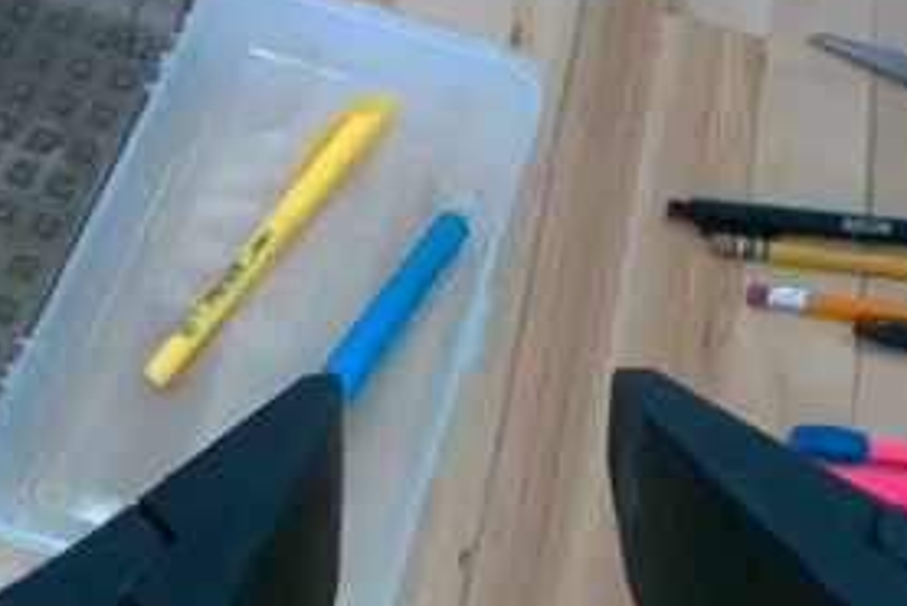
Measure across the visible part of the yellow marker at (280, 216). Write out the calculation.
Physical span ≈ 13.6 cm
Endpoints: (148, 378), (379, 97)
Span in pixels = √((379 - 148)² + (378 - 97)²) = 364 px
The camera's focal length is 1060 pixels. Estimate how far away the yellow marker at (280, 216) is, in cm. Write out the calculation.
Depth = focal length × physical span / span in pixels = 1060 × 13.6 / 364 = 39.6 cm
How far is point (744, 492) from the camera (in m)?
0.077
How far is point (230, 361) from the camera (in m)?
0.371
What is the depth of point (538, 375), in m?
0.376
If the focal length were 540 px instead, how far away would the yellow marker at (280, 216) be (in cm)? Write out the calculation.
Depth = focal length × physical span / span in pixels = 540 × 13.6 / 364 = 20.2 cm
